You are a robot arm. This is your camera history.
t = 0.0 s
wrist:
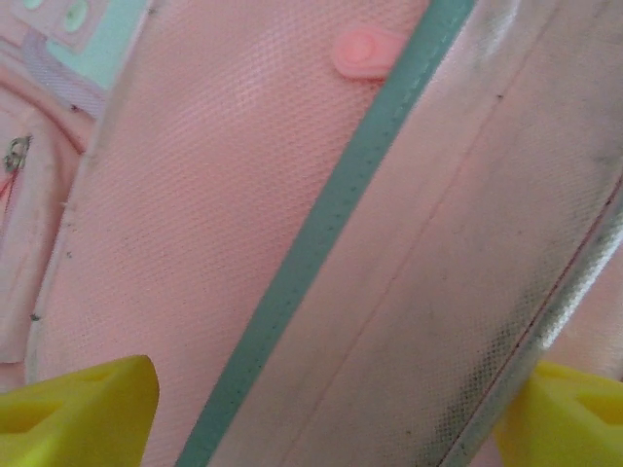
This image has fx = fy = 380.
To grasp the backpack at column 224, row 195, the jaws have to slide left.
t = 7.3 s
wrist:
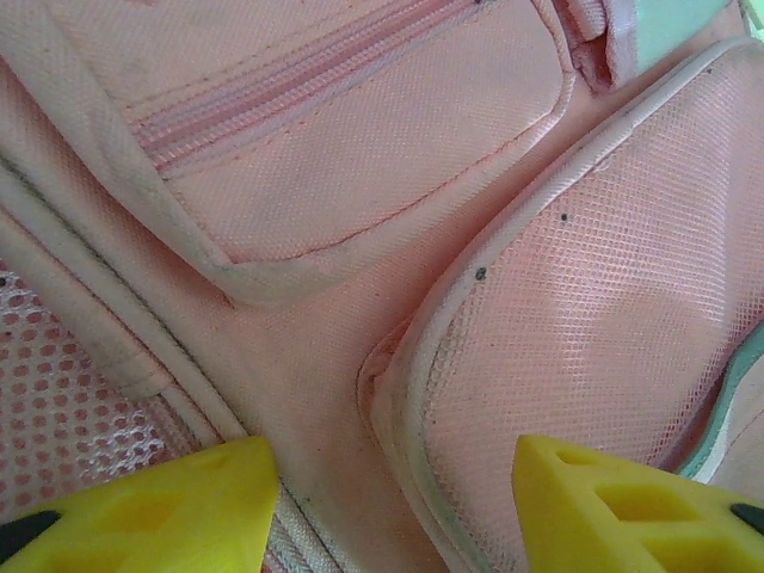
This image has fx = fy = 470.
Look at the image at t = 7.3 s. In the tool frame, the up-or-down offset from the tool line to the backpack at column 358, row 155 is five centimetres up.
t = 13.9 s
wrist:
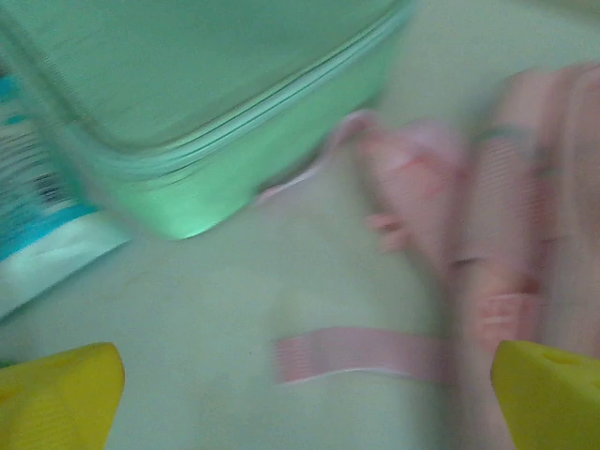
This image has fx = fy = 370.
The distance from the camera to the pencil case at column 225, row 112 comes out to eighteen centimetres.
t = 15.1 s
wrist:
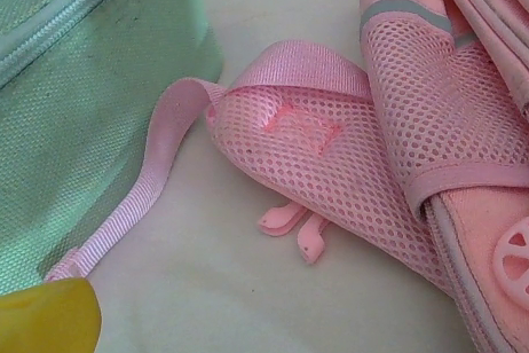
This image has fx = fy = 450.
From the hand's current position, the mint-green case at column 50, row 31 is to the left.
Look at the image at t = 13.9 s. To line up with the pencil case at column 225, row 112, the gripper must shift left.
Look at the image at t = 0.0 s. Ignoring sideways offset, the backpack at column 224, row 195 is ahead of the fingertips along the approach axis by four centimetres.
